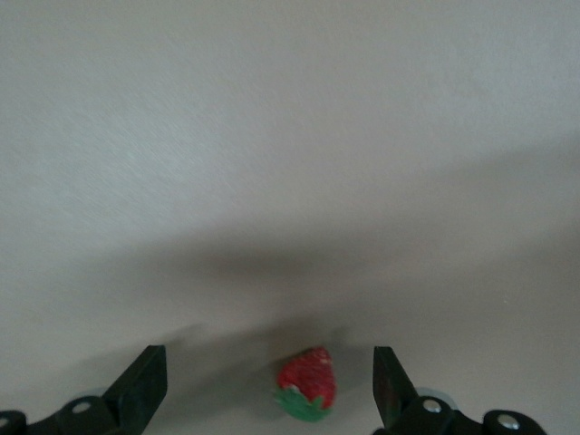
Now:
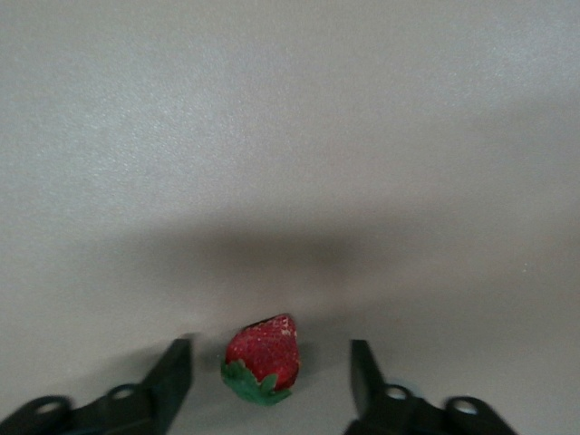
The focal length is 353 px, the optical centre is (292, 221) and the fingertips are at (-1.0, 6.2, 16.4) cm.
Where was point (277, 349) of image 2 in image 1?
[320, 375]
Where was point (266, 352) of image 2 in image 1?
[312, 378]
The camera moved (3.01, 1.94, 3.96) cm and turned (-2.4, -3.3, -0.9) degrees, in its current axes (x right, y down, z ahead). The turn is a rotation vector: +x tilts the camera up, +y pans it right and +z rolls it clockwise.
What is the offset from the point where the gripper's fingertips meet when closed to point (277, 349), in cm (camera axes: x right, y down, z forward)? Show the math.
In image 1: (320, 375)
Lens distortion: small
Without the rotation = (320, 375) rotated by (2.4, 3.3, 0.9) degrees = (338, 359)
Parallax in x = 338 - 277 = 61 px
Pixels from centre = 338 - 292 = 46 px
Depth = (focal length * move right - pixels from centre * move ahead) / parallax = (353 * 3.01 - 46 * 3.96) / 61 = (1062.53 - 182.16) / 61 = 880.37 / 61 = 14.4 cm
Right of the camera = (x - centre x) * depth / focal length = (277 - 292) * 14.4 / 353 = -0.6 cm
Down from the camera = (y - centre y) * depth / focal length = (349 - 221) * 14.4 / 353 = 5.2 cm
Offset = (right, down, depth) - fingertips = (-0.6, 5.2, 14.4) - (-1.0, 6.2, 16.4) = (0.4, -1.0, -2.0) cm
Between the fingers? maybe
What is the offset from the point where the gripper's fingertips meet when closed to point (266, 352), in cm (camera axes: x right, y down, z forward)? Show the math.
In image 1: (312, 378)
Lens distortion: small
Without the rotation = (312, 378) rotated by (2.4, 3.3, 0.9) degrees = (330, 362)
Parallax in x = 330 - 266 = 64 px
Pixels from centre = 330 - 292 = 38 px
Depth = (focal length * move right - pixels from centre * move ahead) / parallax = (353 * 3.01 - 38 * 3.96) / 64 = (1062.53 - 150.48) / 64 = 912.05 / 64 = 14.3 cm
Right of the camera = (x - centre x) * depth / focal length = (266 - 292) * 14.3 / 353 = -1.1 cm
Down from the camera = (y - centre y) * depth / focal length = (352 - 221) * 14.3 / 353 = 5.3 cm
Offset = (right, down, depth) - fingertips = (-1.1, 5.3, 14.3) - (-1.0, 6.2, 16.4) = (-0.1, -0.9, -2.1) cm
Between the fingers? maybe
